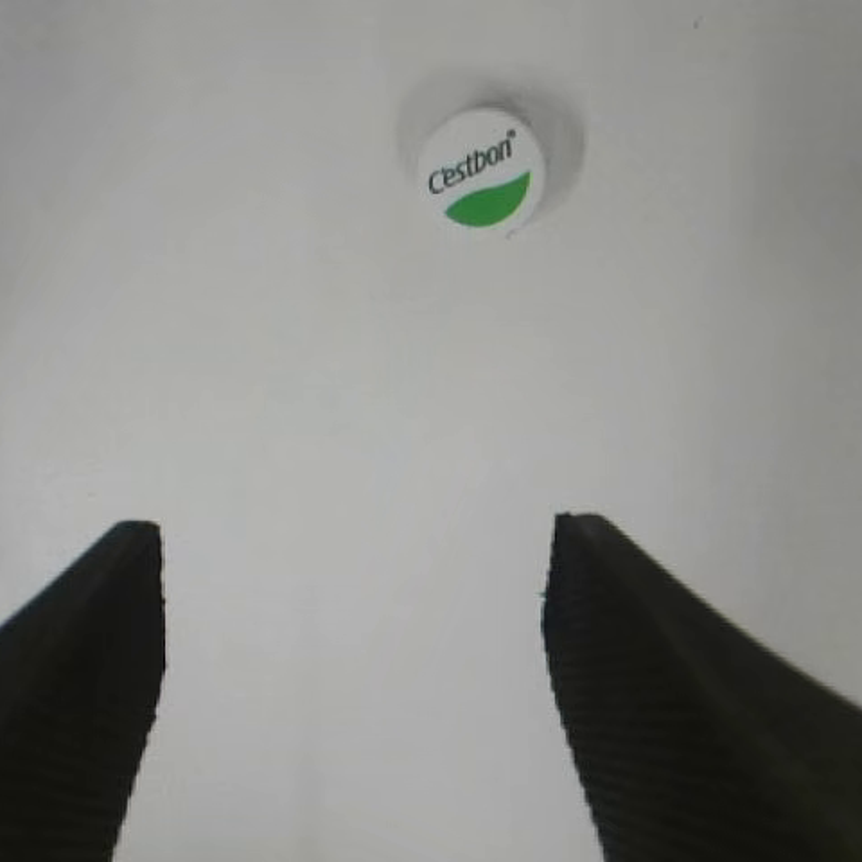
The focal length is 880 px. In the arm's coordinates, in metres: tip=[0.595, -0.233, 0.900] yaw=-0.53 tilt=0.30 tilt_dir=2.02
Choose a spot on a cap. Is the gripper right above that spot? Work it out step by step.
Cap: at (483, 169)
Where the gripper would land: (459, 378)
Offset right in the image ≈ 0.006 m
Offset up in the image ≈ 0.053 m
Image right, in the arm's axes = (cos(yaw), sin(yaw)) = (cos(-0.53), sin(-0.53)) = (0.863, -0.506)
Image up, in the arm's axes = (-sin(yaw), cos(yaw)) = (0.506, 0.863)
Move = offset right × image right + offset up × image up = 0.006 × (0.863, -0.506) + 0.053 × (0.506, 0.863) = (0.032, 0.043) m
Goal = tip + move = (0.595, -0.233) + (0.032, 0.043) = (0.627, -0.190) m
Length of the move = √(0.032² + 0.043²) = 0.054 m
Lined up (within 0.02 m)? 0.054 ≥ 0.02, so no
